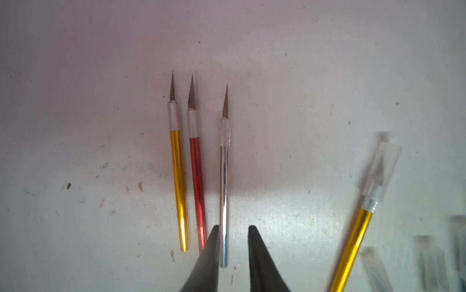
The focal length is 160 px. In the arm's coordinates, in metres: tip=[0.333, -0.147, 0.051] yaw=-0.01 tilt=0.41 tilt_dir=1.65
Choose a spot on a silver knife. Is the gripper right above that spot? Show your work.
Silver knife: at (223, 192)
Spot straight below the gripper: (235, 206)
Error right in the picture ≈ -0.009 m
Error up in the picture ≈ 0.012 m
Picture right, in the arm's axes = (cos(yaw), sin(yaw)) = (cos(-0.01), sin(-0.01)) = (1.000, -0.010)
Picture up, in the arm's axes = (-sin(yaw), cos(yaw)) = (0.010, 1.000)
Move = error right × picture right + error up × picture up = -0.009 × (1.000, -0.010) + 0.012 × (0.010, 1.000) = (-0.009, 0.012) m
Target = tip + move = (0.333, -0.147) + (-0.009, 0.012) = (0.324, -0.135) m
Length of the move = √((-0.009)² + 0.012²) = 0.015 m
Lined up (within 0.02 m)? 0.015 < 0.02, so yes
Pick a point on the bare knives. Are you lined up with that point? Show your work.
Bare knives: at (197, 182)
Spot straight below the gripper: (235, 206)
Error right in the picture ≈ -0.029 m
Error up in the picture ≈ 0.020 m
Picture right, in the arm's axes = (cos(yaw), sin(yaw)) = (cos(-0.01), sin(-0.01)) = (1.000, -0.010)
Picture up, in the arm's axes = (-sin(yaw), cos(yaw)) = (0.010, 1.000)
Move = error right × picture right + error up × picture up = -0.029 × (1.000, -0.010) + 0.020 × (0.010, 1.000) = (-0.029, 0.020) m
Target = tip + move = (0.333, -0.147) + (-0.029, 0.020) = (0.304, -0.127) m
Length of the move = √((-0.029)² + 0.020²) = 0.035 m
Lined up (within 0.02 m)? 0.035 ≥ 0.02, so no
